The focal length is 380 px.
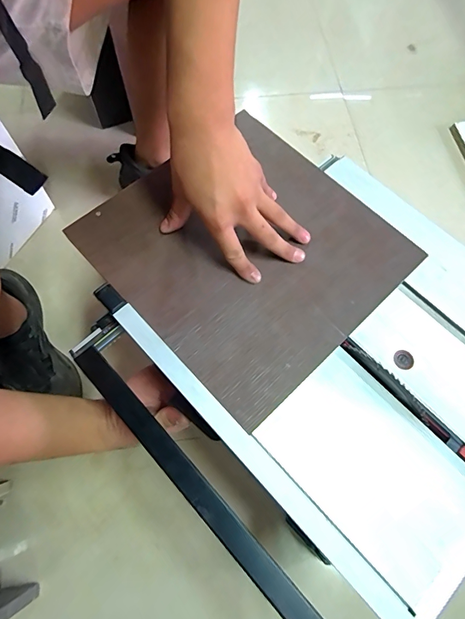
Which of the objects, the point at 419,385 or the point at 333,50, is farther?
the point at 333,50

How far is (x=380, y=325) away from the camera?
41.5 centimetres

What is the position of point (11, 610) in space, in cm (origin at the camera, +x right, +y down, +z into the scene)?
(-27.8, 38.0, 47.8)

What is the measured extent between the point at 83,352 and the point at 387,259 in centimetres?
34.7

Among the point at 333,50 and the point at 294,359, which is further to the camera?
the point at 333,50

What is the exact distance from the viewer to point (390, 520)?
0.34m

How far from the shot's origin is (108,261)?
41.5 centimetres

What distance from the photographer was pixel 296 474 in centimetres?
33.9

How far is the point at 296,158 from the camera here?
1.564 ft

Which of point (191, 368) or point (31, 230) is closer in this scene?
point (191, 368)

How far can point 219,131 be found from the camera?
0.33m

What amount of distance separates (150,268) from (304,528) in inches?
11.50

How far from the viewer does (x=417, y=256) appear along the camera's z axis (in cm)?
42.8

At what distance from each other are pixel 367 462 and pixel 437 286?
21.7 cm

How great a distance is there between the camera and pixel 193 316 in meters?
0.40

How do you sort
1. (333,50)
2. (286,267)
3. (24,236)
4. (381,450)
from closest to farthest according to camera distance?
(381,450), (286,267), (24,236), (333,50)

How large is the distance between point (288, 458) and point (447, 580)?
0.546 ft

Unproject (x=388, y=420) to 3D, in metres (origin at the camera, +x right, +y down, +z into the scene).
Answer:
(0.155, 0.110, 0.376)

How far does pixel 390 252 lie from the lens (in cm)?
43.3

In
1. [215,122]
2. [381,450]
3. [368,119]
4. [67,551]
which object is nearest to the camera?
[215,122]

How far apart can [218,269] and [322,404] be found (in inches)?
6.98

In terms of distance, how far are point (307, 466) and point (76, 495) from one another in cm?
45.0

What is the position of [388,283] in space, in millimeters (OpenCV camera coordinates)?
(173, -29, 420)
